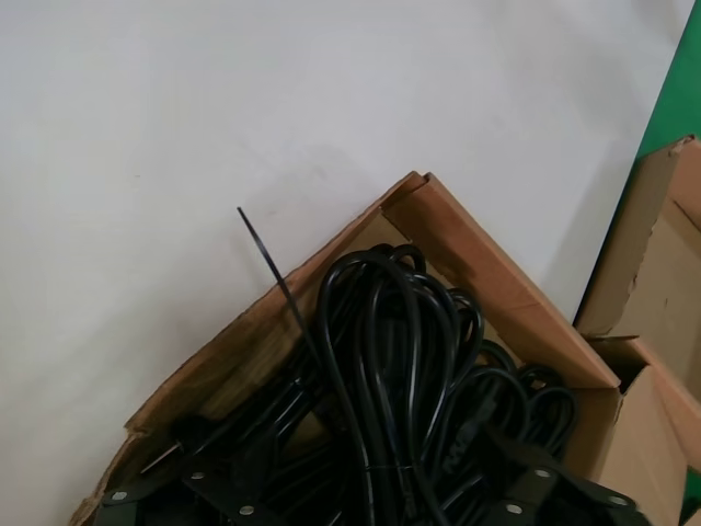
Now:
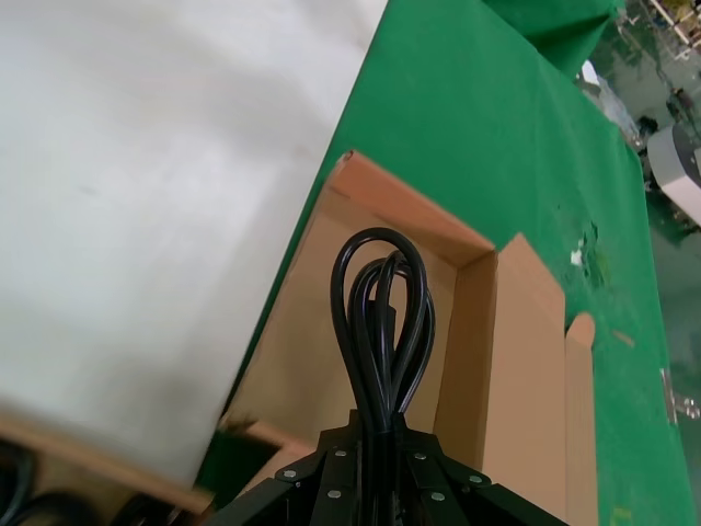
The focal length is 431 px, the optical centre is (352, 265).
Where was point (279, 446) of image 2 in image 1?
[645, 365]
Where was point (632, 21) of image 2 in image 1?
out of view
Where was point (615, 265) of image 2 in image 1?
out of view
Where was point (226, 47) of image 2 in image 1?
[580, 22]
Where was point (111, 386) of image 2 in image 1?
hidden
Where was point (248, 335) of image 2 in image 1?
[587, 273]
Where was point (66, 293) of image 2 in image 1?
[485, 197]
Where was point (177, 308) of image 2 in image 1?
[546, 234]
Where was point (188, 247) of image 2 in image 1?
[554, 187]
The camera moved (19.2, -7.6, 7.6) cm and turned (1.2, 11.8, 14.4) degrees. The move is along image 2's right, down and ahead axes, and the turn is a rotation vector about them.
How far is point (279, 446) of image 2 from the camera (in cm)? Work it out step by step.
Same point in image 1: (645, 365)
Lens distortion: small
With the camera's turn undone = (645, 365) rotated by (-1.2, -11.8, -14.4) degrees = (545, 305)
Shift in x = 545 − 279 = 266 px
Pixels from centre = 545 − 352 = 193 px
Depth = (focal length × move right − pixels from centre × move ahead) / shift = (431 × 19.2 − 193 × 7.6) / 266 = (8275.2 − 1466.8) / 266 = 6808.4 / 266 = 25.6 cm
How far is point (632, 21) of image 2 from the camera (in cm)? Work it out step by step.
Same point in image 1: out of view, so can't triangulate
Depth ≈ 414.8 cm
